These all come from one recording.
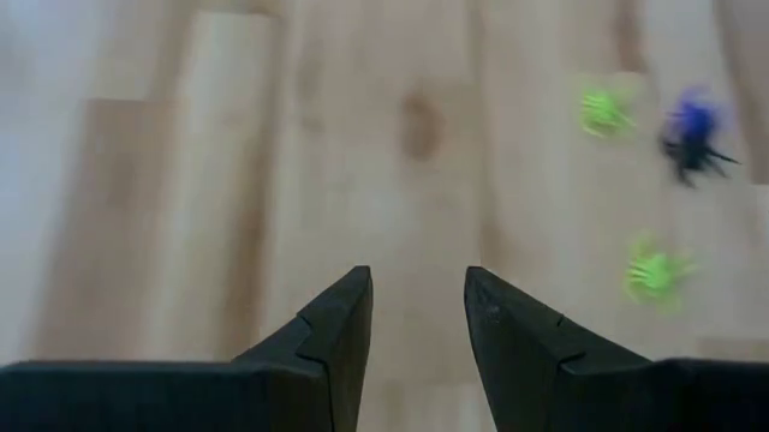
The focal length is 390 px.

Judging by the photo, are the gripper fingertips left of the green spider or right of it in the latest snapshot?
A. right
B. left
B. left
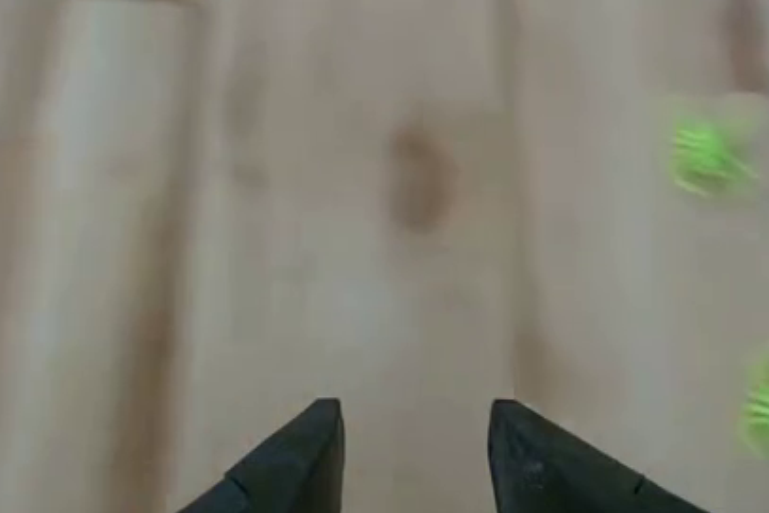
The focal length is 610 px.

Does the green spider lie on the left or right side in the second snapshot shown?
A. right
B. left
A. right
